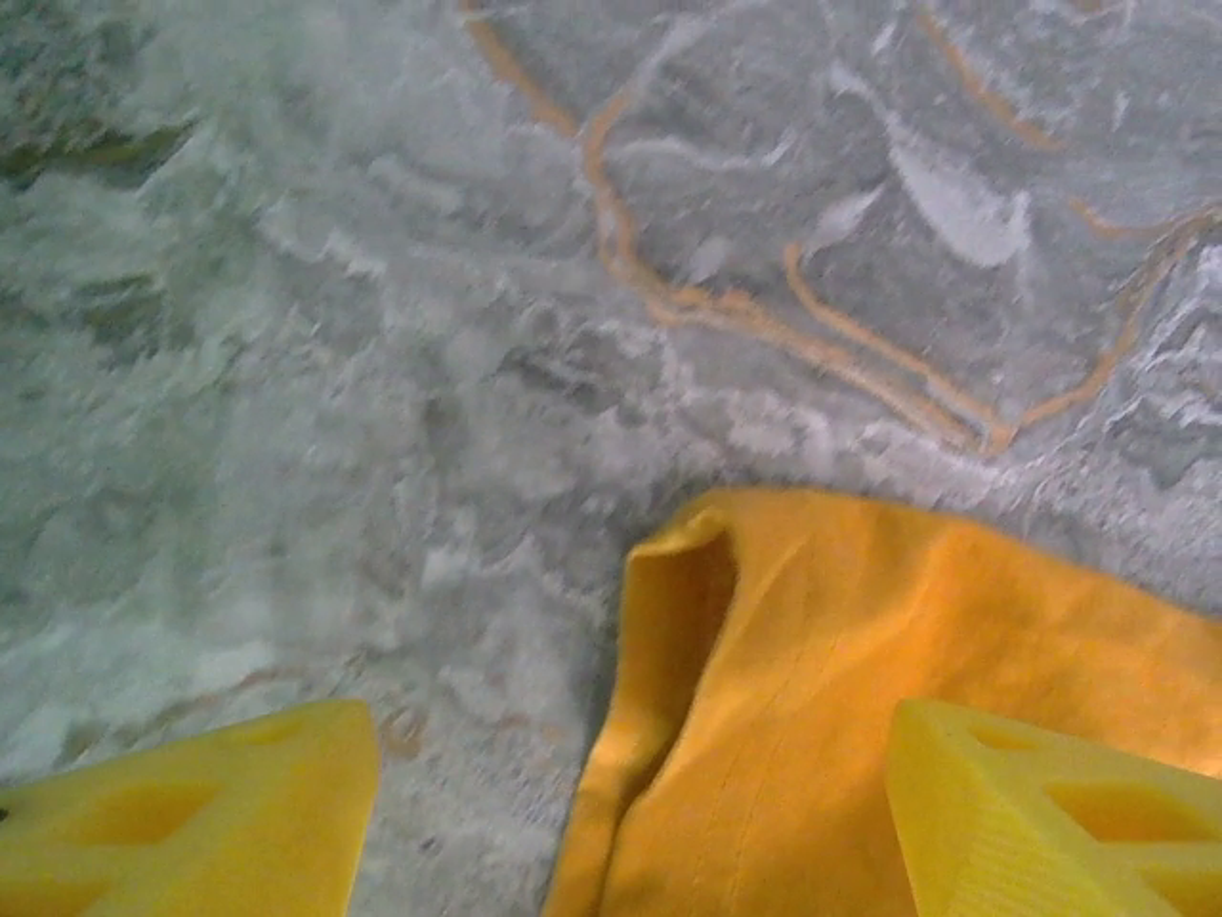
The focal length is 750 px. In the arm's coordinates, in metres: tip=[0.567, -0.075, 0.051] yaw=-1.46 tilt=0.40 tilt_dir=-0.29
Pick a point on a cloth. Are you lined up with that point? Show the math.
Cloth: at (787, 612)
Spot straight below the gripper: (603, 667)
Gap right in the image ≈ 0.027 m
Gap up in the image ≈ 0.010 m
Image right, in the arm's axes = (cos(yaw), sin(yaw)) = (cos(-1.46), sin(-1.46)) = (0.111, -0.994)
Image up, in the arm's axes = (-sin(yaw), cos(yaw)) = (0.994, 0.111)
Move = gap right · image right + gap up · image up = 0.027 · (0.111, -0.994) + 0.010 · (0.994, 0.111) = (0.013, -0.026) m
New position = tip + move = (0.567, -0.075) + (0.013, -0.026) = (0.580, -0.101) m
Distance to move = √(0.013² + (-0.026)²) = 0.029 m
Lined up (within 0.02 m)? 0.029 ≥ 0.02, so no
